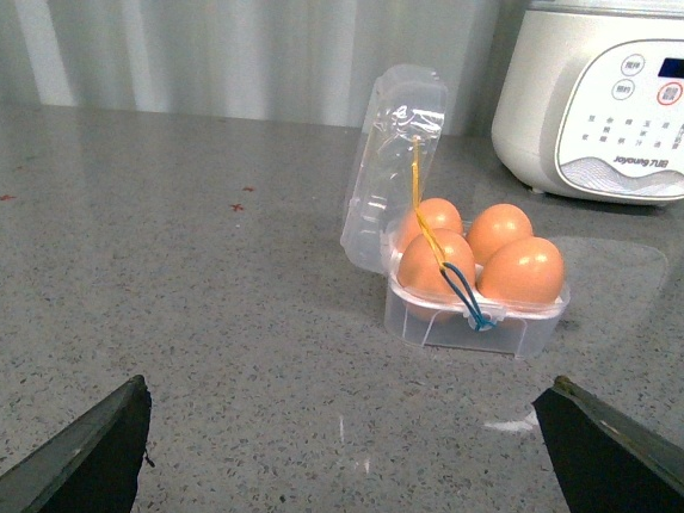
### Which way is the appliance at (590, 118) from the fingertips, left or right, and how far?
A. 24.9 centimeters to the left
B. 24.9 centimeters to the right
B

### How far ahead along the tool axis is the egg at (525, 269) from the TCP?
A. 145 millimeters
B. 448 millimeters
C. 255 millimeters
A

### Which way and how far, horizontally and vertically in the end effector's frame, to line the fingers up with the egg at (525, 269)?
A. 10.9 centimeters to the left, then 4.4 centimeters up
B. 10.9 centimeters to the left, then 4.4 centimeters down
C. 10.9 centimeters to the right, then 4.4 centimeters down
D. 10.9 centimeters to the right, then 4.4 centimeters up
C

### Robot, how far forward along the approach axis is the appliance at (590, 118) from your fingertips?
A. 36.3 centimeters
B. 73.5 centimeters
A

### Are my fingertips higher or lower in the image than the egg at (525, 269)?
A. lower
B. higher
A

